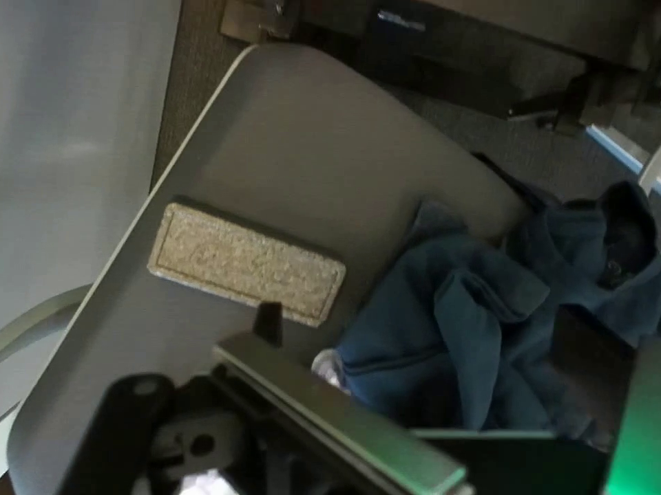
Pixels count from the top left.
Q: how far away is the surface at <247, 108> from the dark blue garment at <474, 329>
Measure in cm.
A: Roughly 20.9 centimetres.
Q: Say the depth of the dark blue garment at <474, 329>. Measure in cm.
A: Roughly 30.4 centimetres.
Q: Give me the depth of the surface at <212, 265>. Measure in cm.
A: Roughly 33.2 centimetres.
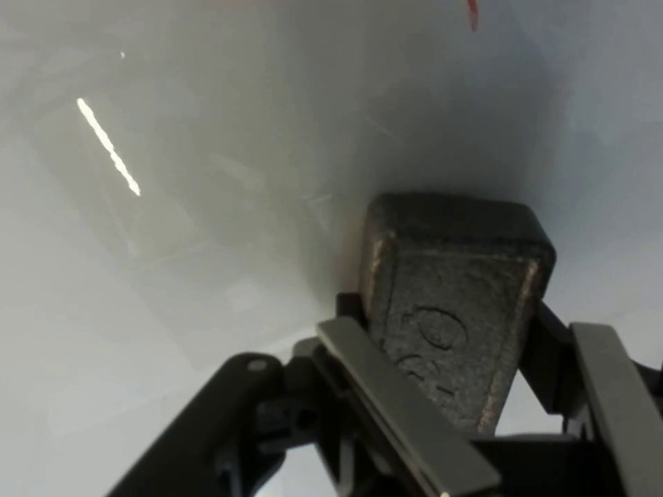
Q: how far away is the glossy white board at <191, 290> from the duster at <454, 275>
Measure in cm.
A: Roughly 8.9 centimetres.
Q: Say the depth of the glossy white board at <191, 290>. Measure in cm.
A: Roughly 17.3 centimetres.
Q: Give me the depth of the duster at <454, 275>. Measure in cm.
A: Roughly 13.5 centimetres.
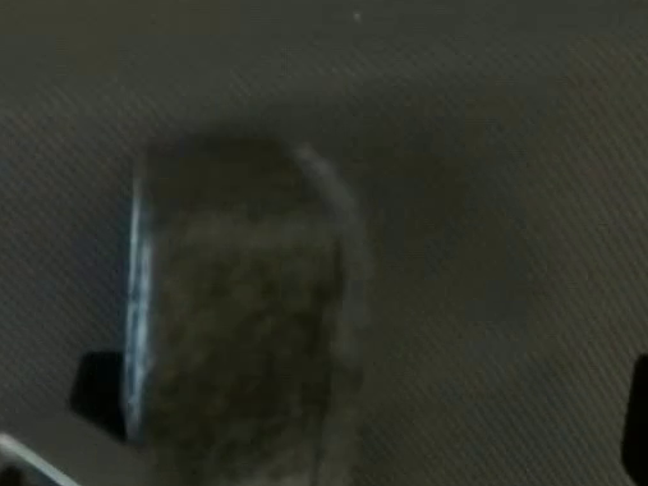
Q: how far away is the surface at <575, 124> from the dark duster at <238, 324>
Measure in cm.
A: Roughly 8.1 centimetres.
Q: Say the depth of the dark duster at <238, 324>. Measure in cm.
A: Roughly 13.1 centimetres.
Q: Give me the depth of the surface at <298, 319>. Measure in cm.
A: Roughly 13.4 centimetres.
